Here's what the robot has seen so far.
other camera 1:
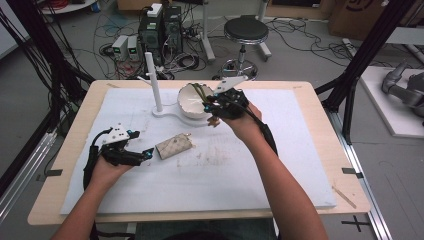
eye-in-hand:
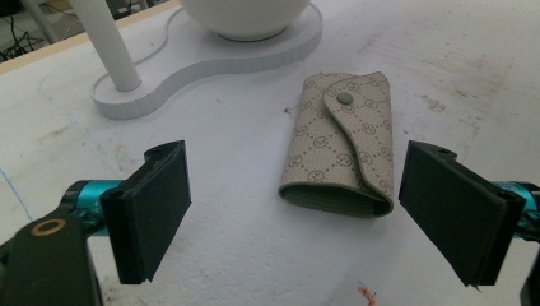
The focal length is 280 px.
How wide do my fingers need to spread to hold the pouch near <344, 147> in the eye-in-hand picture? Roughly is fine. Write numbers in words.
two inches
